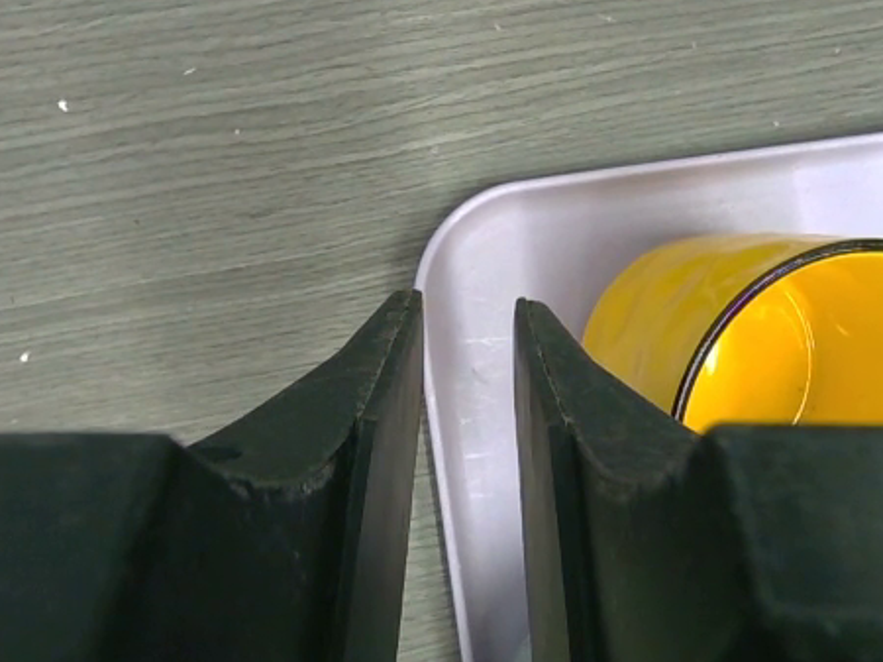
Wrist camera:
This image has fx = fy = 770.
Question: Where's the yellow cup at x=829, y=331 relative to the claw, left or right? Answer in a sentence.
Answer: To bring the tool in line with the yellow cup at x=829, y=331, nudge it right.

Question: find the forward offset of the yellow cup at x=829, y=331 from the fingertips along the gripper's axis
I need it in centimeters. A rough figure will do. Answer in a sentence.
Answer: Along where the gripper points, the separation between its tips and the yellow cup at x=829, y=331 is 4 cm.

